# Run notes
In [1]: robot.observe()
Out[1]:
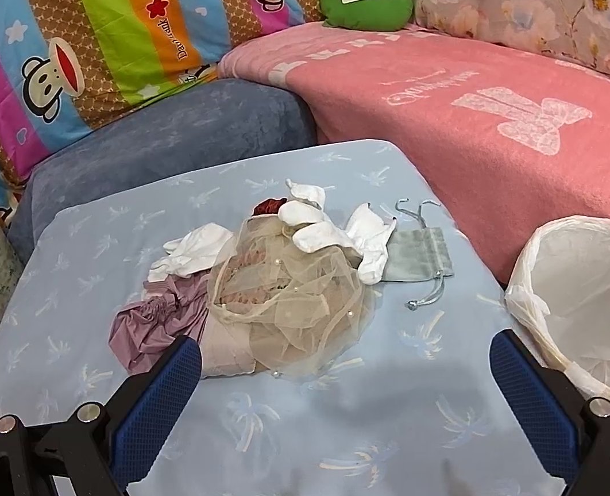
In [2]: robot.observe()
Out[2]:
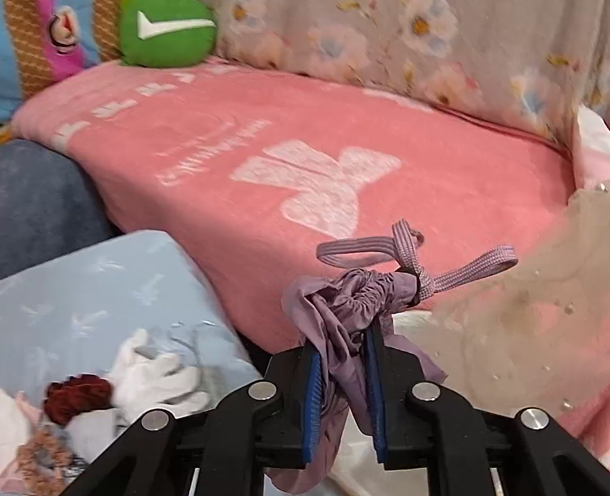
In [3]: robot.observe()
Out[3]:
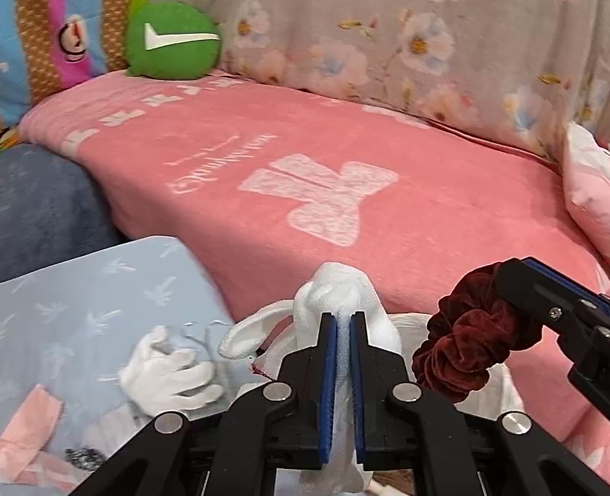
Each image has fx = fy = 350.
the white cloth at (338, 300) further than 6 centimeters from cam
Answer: Yes
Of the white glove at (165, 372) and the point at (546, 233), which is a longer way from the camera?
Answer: The point at (546, 233)
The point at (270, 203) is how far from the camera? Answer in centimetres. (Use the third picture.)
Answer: Around 54.1 centimeters
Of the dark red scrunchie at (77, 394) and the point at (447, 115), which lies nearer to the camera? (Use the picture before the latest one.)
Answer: The dark red scrunchie at (77, 394)
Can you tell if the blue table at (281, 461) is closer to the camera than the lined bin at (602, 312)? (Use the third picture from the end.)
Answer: Yes
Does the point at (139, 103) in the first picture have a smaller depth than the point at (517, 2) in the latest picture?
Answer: No
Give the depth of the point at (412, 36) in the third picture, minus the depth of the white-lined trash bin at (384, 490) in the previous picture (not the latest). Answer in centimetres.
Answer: 54.3 centimeters
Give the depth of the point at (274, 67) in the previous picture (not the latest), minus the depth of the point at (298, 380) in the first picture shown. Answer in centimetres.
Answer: 78.5 centimeters
